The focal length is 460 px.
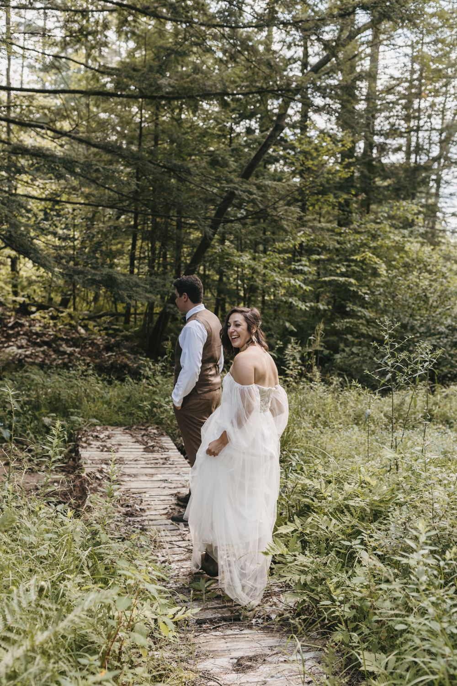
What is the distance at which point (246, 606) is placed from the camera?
315 centimetres

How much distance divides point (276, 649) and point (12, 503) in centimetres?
189

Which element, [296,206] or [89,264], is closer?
[89,264]

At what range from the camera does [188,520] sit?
3592 millimetres

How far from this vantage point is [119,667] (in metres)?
2.12

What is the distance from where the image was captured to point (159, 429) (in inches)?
288

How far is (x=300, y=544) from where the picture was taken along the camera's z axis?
3371mm

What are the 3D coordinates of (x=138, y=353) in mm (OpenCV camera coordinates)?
(-2237, 256, 11477)

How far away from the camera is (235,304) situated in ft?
43.1

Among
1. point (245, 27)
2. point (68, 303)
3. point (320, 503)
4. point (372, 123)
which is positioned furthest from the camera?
point (68, 303)

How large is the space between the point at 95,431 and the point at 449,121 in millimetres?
17129

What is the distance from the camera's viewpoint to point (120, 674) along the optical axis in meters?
2.05

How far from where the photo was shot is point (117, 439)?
6.61 meters

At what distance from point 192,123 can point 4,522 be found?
1088cm

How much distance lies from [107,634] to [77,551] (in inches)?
28.5

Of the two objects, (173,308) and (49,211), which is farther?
(173,308)

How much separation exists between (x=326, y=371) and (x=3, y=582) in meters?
11.0

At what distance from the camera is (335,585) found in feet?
9.48

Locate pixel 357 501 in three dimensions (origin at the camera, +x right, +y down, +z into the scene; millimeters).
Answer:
(952, 1171, 3396)

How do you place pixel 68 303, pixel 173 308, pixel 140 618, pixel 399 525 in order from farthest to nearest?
pixel 68 303
pixel 173 308
pixel 399 525
pixel 140 618

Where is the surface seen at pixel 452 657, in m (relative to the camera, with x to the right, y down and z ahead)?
(0.87, 1.21, 1.78)

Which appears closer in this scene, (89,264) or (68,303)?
(89,264)

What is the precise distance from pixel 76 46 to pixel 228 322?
715 cm
